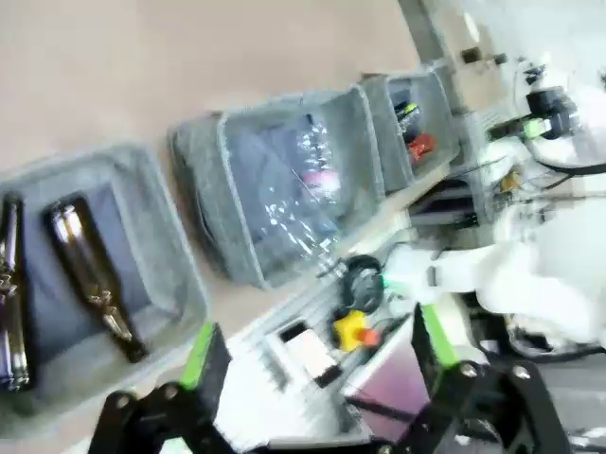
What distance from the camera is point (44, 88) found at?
0.932ft

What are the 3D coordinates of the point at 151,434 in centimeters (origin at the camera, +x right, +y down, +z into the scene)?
(-4.6, 6.1, 8.4)

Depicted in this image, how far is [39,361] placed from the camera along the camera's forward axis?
272 mm

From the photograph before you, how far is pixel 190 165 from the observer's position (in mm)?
365

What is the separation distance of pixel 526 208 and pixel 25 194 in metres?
2.682

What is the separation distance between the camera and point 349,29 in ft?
2.137

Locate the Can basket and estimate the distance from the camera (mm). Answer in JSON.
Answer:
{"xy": [379, 113], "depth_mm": 602}

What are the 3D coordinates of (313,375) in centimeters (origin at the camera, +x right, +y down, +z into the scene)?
(2.1, 28.1, 63.2)

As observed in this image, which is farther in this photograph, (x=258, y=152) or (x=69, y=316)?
(x=258, y=152)

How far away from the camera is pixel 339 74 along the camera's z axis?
622 mm

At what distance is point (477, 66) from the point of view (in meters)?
1.749

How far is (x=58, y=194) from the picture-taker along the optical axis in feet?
0.987

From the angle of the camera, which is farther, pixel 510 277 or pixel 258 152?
pixel 510 277

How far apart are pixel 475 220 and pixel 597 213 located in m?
1.577

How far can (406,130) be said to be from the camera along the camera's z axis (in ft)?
2.488

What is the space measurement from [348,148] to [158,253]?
1.140 ft

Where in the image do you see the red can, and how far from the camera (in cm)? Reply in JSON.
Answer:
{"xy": [421, 144], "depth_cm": 75.6}

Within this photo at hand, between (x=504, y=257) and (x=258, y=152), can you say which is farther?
(x=504, y=257)

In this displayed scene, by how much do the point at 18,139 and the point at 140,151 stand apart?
0.494 ft
